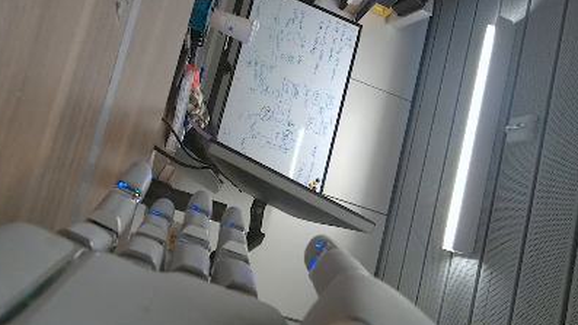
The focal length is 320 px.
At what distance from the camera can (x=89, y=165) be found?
0.254 m

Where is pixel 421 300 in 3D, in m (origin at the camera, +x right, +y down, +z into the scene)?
(0.803, 0.794, 2.031)

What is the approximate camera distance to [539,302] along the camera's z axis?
1428 mm

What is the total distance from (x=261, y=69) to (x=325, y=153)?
2.211 feet

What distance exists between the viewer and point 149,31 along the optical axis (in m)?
0.336

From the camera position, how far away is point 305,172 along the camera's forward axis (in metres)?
2.195

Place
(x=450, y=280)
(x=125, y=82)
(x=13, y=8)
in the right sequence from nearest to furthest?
(x=13, y=8), (x=125, y=82), (x=450, y=280)

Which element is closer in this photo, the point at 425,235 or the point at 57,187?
the point at 57,187

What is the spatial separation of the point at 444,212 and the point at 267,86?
133.1cm

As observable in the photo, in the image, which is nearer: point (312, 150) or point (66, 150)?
point (66, 150)

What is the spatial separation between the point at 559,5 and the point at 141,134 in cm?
213.1

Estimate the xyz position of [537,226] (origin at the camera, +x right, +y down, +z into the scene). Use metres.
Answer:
(1.078, 0.269, 1.538)

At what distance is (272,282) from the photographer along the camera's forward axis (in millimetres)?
2339

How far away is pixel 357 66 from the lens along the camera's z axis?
2.658 m

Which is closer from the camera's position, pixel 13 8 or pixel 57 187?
pixel 13 8

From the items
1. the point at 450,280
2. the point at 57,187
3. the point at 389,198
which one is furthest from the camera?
the point at 389,198

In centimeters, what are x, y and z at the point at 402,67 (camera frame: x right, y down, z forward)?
(87.9, -68.0, 276.9)

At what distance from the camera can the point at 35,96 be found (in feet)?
0.517

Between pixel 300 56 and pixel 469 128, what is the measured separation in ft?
3.588

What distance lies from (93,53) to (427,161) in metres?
2.410

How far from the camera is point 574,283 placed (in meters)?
1.336

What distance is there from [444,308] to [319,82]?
148.6cm

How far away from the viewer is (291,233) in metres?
2.416
